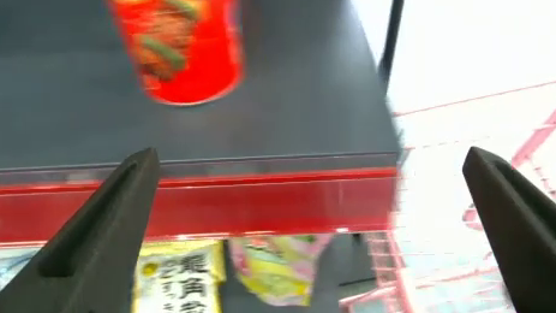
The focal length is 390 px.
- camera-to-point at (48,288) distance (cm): 7.2
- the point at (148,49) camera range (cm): 22.2
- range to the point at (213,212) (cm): 21.6
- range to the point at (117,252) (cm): 9.1
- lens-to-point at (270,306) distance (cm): 54.4
